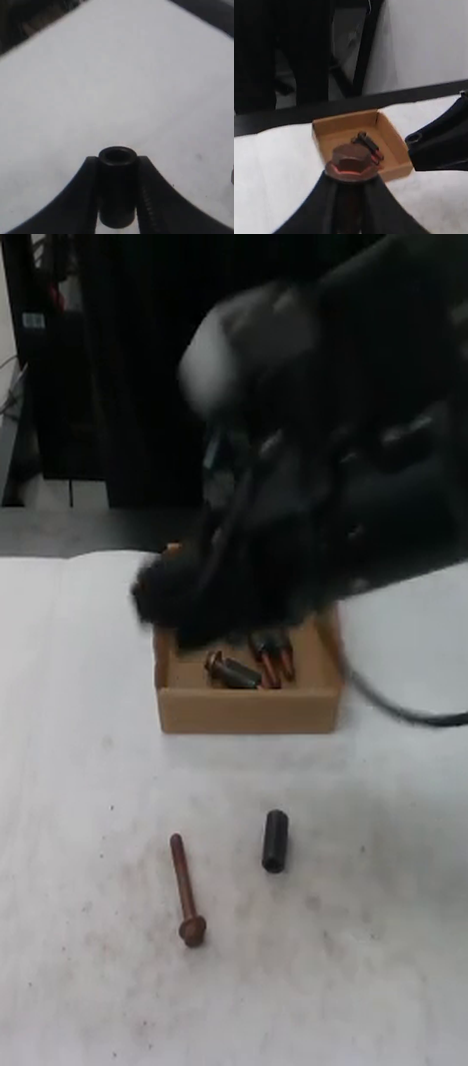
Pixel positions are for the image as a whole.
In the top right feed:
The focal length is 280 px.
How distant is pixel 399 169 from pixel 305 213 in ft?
1.47

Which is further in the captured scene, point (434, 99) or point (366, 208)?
point (434, 99)

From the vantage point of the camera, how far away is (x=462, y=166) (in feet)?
0.82

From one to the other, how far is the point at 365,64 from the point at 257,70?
0.85m

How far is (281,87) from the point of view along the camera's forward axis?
2.01 m

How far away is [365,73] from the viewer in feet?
5.87

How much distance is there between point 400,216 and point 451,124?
200 mm

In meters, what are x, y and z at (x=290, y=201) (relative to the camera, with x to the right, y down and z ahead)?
(-0.100, 0.141, 0.468)

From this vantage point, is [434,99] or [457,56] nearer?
[434,99]

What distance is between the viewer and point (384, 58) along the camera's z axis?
1.56 meters

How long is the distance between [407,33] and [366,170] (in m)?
1.31

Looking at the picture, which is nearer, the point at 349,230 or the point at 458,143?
the point at 349,230

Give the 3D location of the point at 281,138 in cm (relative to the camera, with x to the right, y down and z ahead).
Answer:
(-14.3, 4.4, 57.2)

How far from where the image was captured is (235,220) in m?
0.43

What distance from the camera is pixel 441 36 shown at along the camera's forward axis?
1128 millimetres

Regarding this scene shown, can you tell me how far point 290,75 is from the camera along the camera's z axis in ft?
7.02

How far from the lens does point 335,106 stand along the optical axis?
2.224ft

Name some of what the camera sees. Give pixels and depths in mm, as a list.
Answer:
- held bolt (349, 161): 104 mm
